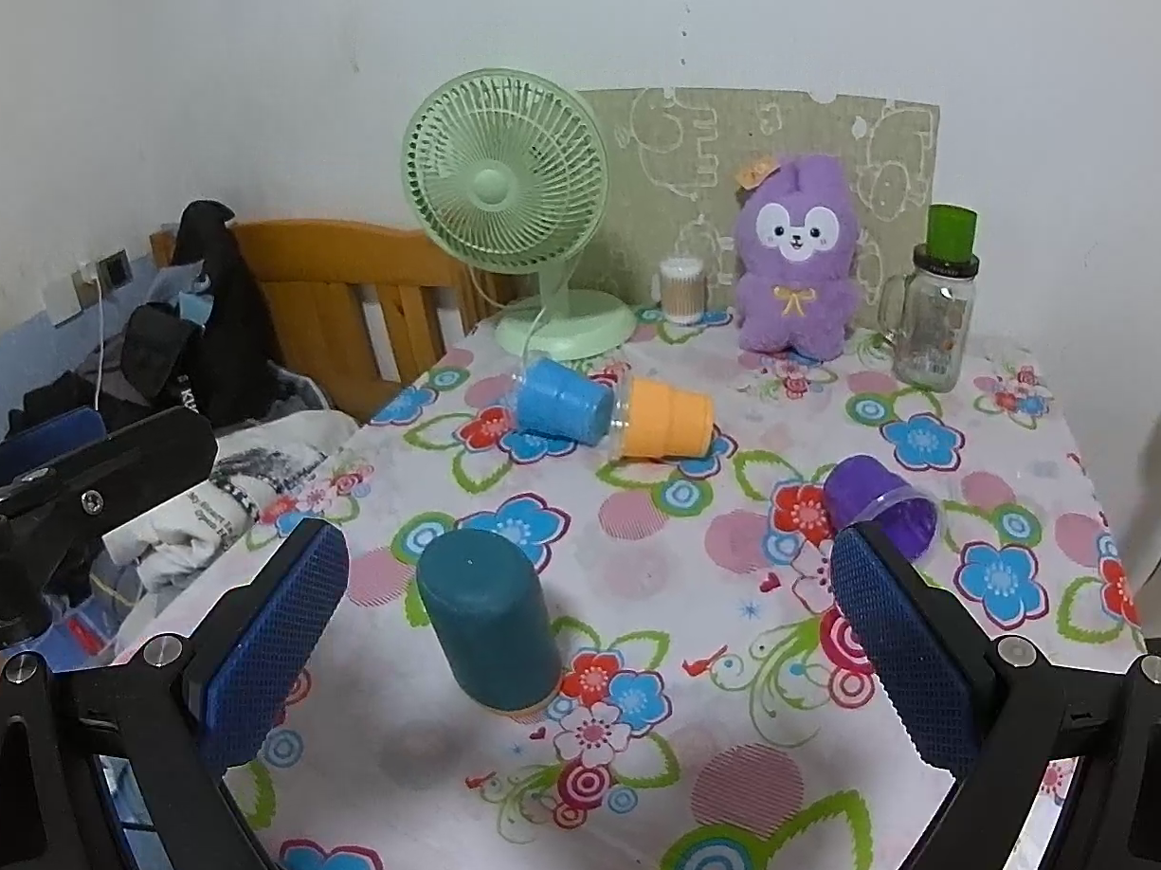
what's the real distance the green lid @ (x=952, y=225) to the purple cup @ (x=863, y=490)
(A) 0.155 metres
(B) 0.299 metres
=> B
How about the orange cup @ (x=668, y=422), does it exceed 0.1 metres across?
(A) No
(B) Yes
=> A
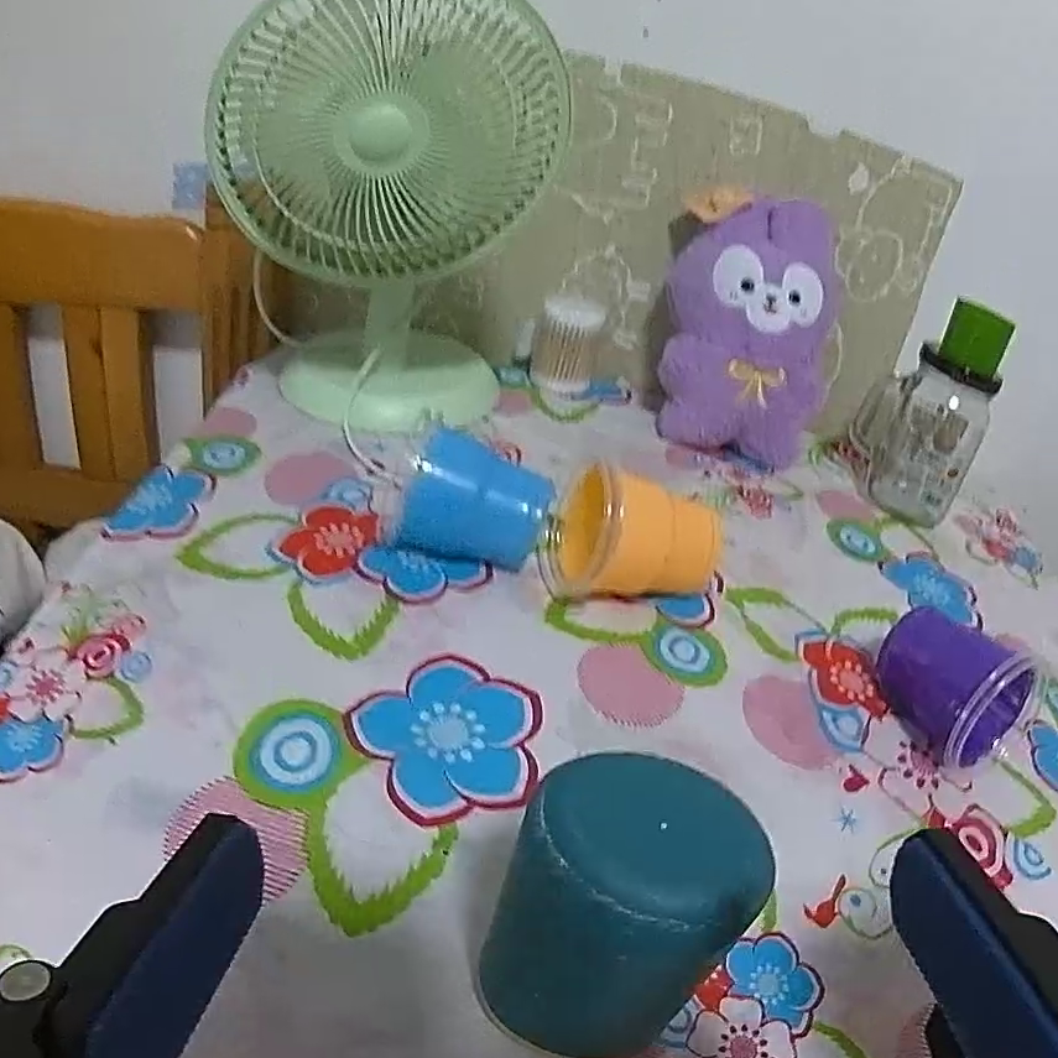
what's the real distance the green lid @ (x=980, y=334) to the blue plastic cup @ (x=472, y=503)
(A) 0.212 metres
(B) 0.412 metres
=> B
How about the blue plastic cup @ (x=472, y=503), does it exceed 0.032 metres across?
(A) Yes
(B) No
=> A
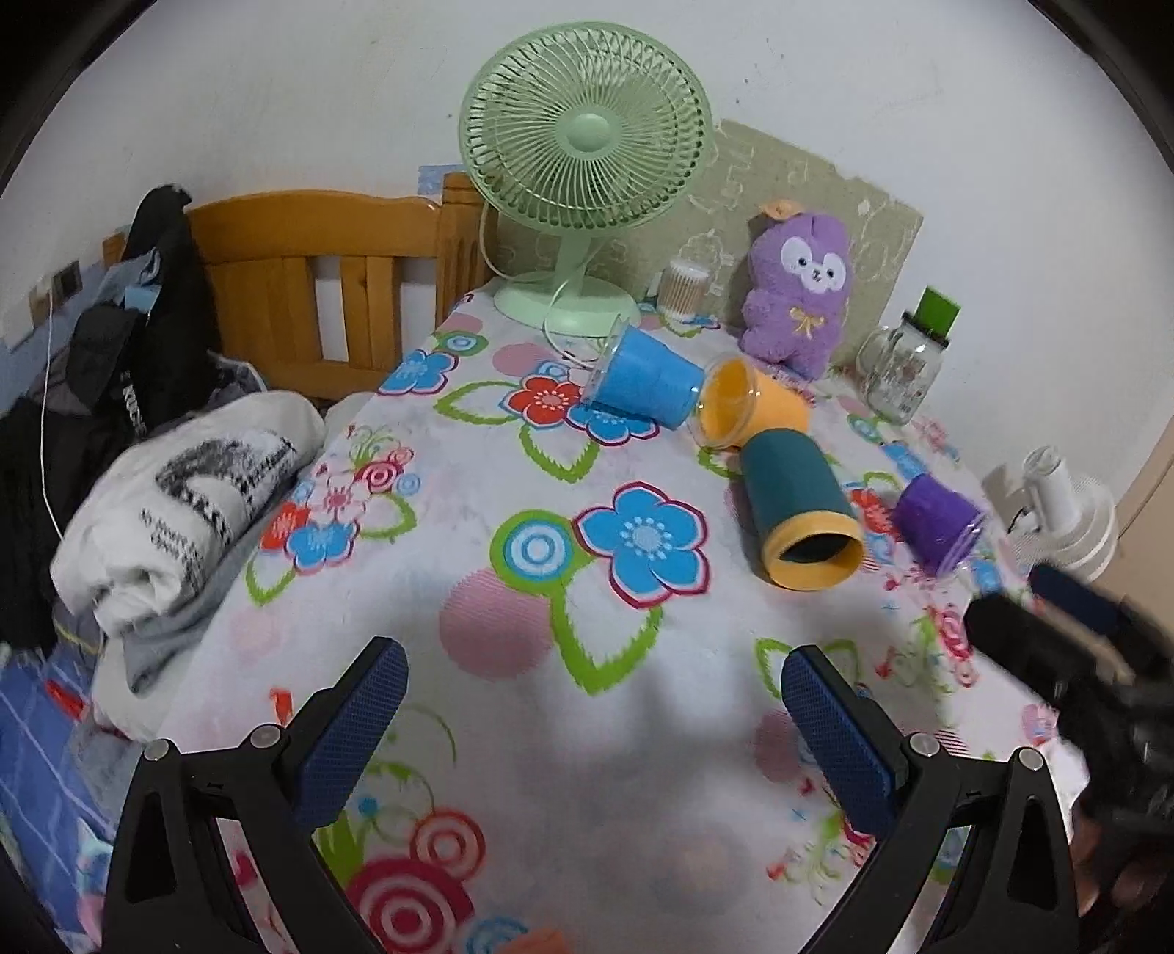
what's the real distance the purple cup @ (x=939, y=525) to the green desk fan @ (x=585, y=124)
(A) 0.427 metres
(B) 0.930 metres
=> A
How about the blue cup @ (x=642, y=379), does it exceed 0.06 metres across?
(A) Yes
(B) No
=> A
